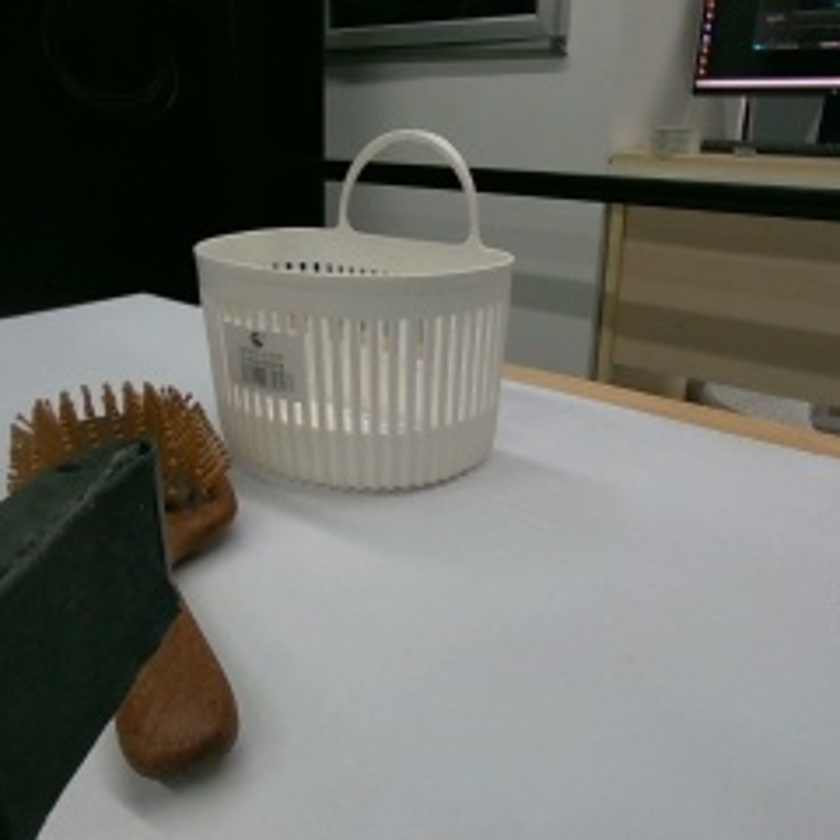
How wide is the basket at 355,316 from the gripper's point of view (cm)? About 14.1 centimeters.
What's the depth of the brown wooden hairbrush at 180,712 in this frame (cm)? Approximately 19.1 centimeters.
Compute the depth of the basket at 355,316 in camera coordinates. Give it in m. 0.315 meters or so.
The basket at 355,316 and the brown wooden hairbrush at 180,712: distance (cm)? About 17.3 centimeters.
